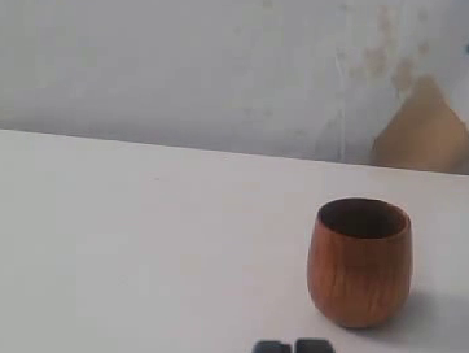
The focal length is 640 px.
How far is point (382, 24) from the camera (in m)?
0.698
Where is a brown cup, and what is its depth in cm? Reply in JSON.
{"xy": [359, 261], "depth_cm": 42.3}
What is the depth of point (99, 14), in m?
0.745
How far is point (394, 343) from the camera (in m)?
0.449
